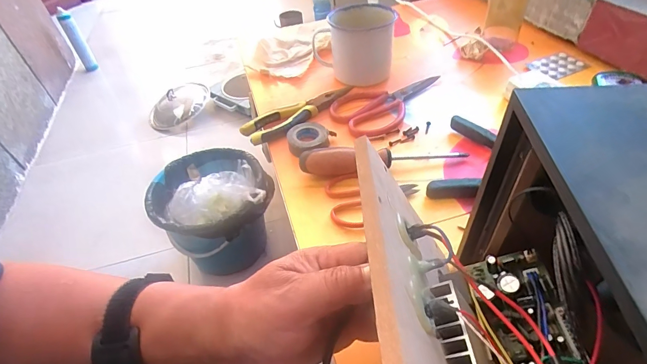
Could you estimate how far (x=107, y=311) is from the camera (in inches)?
10.21

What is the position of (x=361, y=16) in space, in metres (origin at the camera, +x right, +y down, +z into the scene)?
(0.059, -0.256, 0.559)

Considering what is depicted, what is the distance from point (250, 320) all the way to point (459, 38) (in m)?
0.64

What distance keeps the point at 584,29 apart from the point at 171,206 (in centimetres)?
91.1

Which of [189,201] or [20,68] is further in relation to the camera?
[20,68]

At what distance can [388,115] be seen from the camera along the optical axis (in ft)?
1.72

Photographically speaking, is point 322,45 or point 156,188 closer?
point 322,45

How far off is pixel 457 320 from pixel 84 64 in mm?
2378

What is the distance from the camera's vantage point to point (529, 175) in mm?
236

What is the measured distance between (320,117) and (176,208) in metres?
0.52

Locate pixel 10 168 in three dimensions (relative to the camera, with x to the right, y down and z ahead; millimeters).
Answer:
(-1114, -49, 1284)

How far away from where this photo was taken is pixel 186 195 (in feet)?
2.90

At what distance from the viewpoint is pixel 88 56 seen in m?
1.97

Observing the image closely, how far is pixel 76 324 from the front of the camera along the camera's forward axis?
0.26m

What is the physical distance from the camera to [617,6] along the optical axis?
50.6 cm

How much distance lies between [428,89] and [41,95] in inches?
69.24

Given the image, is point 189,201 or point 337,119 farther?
point 189,201

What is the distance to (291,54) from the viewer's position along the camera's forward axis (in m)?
0.68

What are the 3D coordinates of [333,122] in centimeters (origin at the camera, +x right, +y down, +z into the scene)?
(1.5, -8.7, 52.7)

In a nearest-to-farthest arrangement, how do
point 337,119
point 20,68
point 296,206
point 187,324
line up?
1. point 187,324
2. point 296,206
3. point 337,119
4. point 20,68

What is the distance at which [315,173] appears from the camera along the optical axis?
44.1 cm

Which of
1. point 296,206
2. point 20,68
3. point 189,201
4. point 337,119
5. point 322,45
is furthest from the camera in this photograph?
point 20,68

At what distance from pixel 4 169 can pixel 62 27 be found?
101.0 cm
